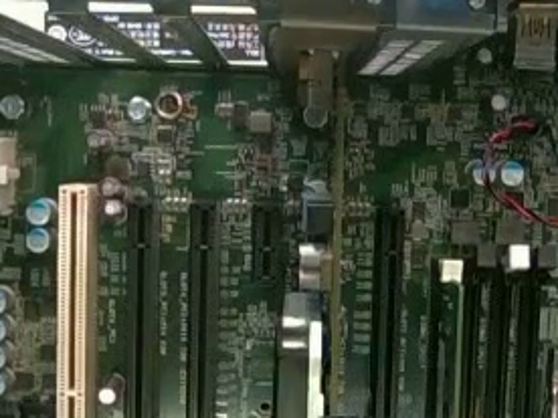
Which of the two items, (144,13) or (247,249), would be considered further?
(247,249)

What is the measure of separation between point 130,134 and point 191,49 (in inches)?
2.28

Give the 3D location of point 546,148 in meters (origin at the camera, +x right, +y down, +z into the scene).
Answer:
(0.091, -0.021, 0.264)

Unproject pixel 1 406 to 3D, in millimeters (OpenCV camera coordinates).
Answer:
(-93, 66, 272)

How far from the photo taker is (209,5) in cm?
15.7

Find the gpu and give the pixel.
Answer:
(306, 378)

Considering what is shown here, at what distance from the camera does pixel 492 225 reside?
266 millimetres

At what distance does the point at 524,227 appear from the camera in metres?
0.265

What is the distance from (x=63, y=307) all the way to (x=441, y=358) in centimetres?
12.6

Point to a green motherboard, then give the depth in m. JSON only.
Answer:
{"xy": [526, 247], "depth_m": 0.250}

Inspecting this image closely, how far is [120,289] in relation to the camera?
0.270 meters

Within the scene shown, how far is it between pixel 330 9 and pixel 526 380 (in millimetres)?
169

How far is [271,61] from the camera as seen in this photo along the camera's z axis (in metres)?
0.237

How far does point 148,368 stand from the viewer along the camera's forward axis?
26.9 centimetres

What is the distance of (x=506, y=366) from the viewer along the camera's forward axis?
0.882ft

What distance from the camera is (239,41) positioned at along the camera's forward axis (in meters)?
0.206

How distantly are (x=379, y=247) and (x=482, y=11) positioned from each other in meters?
0.124

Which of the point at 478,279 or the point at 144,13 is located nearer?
the point at 144,13

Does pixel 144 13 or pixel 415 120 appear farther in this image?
pixel 415 120
